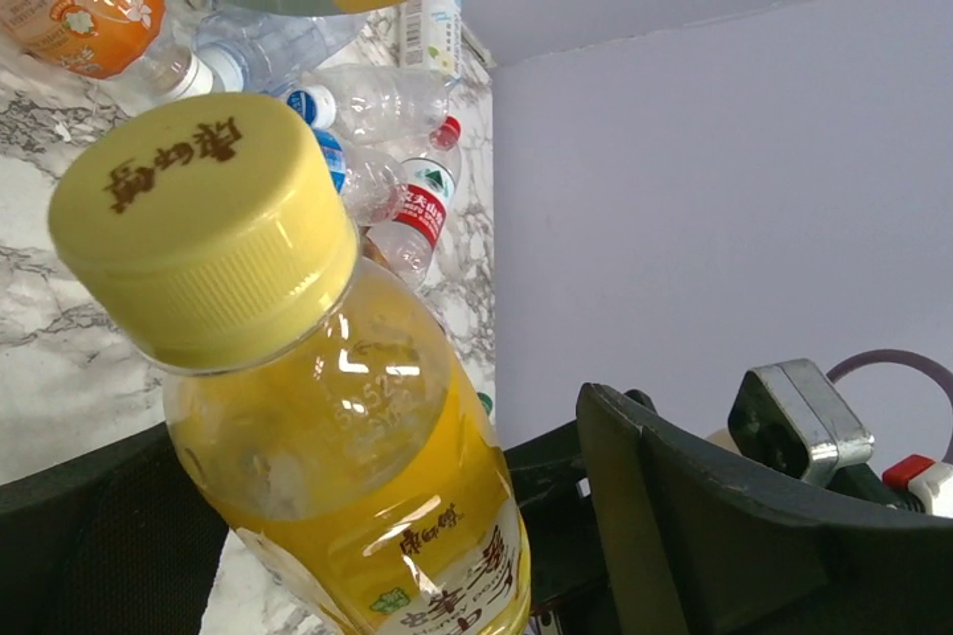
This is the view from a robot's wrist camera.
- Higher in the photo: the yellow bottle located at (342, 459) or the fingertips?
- the fingertips
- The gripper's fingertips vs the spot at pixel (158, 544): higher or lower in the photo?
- higher
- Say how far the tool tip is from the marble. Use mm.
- 218 millimeters
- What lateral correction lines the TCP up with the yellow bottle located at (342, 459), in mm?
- left by 8 millimeters
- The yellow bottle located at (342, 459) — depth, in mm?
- 83 millimeters
